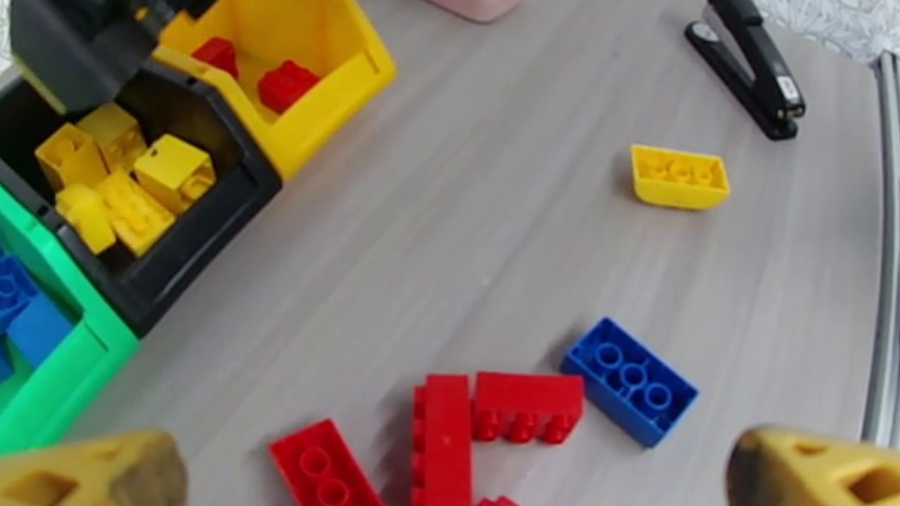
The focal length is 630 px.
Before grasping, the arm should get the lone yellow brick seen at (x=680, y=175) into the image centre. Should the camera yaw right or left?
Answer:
Right
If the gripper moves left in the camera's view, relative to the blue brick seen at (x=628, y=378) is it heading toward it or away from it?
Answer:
Away from it
